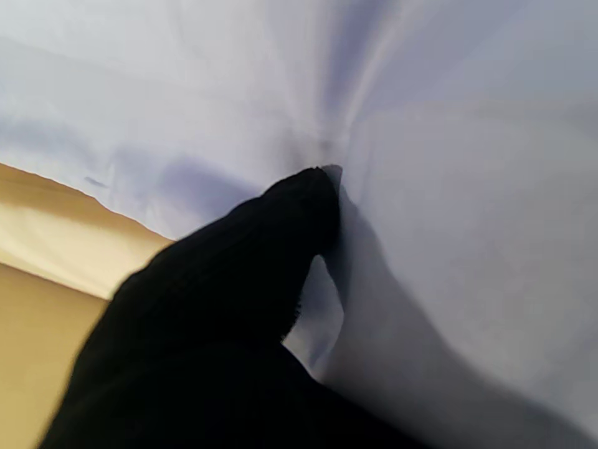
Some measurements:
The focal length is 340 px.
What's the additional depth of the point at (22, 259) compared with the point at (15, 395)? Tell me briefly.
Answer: About 60 millimetres.
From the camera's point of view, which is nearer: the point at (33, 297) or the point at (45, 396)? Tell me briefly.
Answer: It looks like the point at (45, 396) is nearer.
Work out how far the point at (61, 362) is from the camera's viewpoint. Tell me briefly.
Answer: Somewhere near 263 millimetres.
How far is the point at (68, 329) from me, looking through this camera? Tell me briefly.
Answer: 277 millimetres from the camera.
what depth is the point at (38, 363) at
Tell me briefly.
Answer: 265 millimetres.
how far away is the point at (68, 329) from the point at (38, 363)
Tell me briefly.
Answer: roughly 30 millimetres
